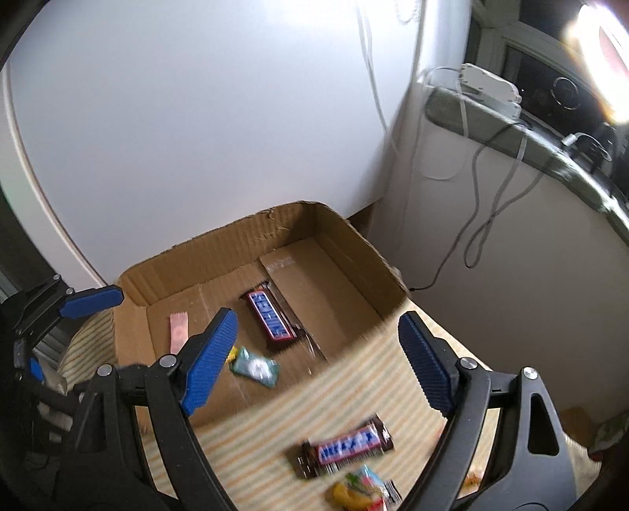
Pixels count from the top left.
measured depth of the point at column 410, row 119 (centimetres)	44.1
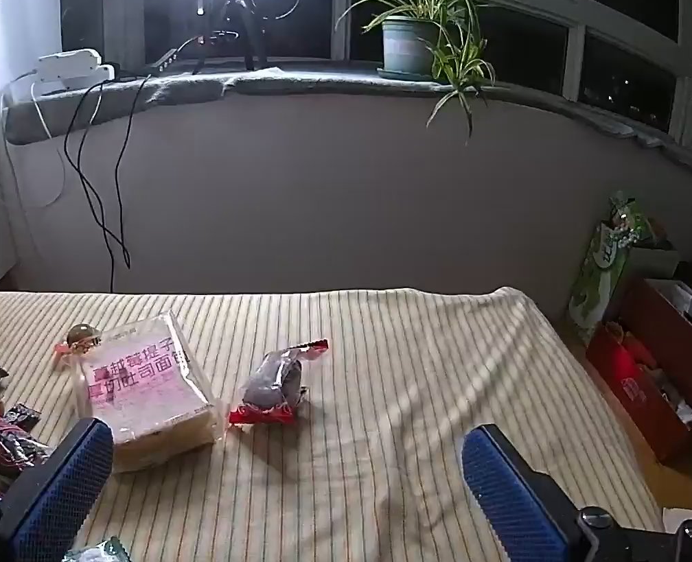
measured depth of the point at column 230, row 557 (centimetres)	18.2
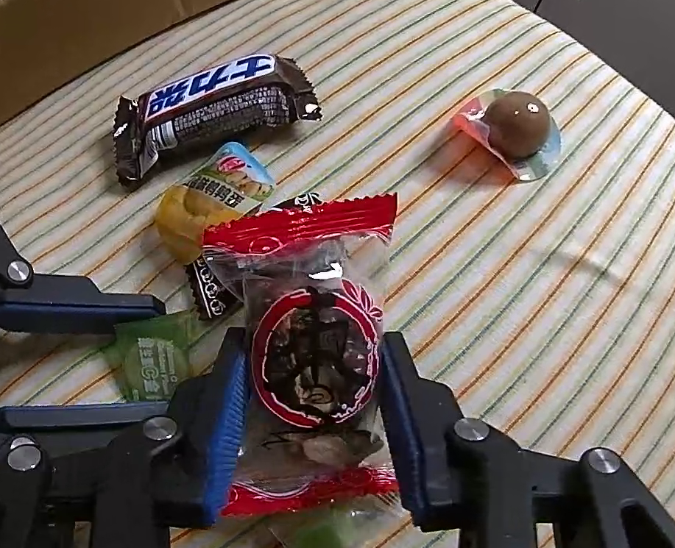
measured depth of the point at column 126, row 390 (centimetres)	13.0
